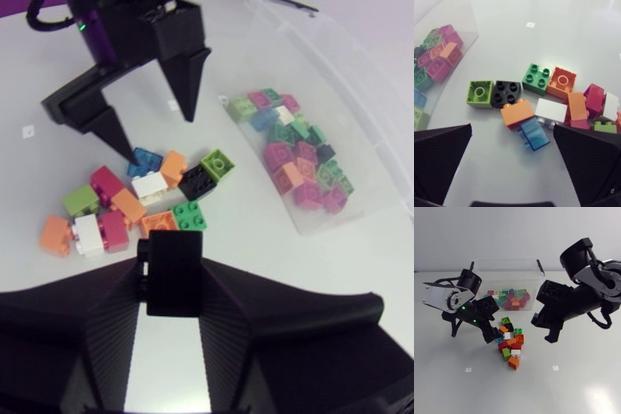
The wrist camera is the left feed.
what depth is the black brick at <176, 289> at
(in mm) 90 millimeters
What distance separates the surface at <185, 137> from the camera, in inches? 12.8 inches
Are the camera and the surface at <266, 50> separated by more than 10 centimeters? yes
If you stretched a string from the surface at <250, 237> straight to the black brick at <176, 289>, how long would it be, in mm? 221 millimeters
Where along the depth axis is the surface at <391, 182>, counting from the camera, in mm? 181 millimeters
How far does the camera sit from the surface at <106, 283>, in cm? 6.4 centimeters
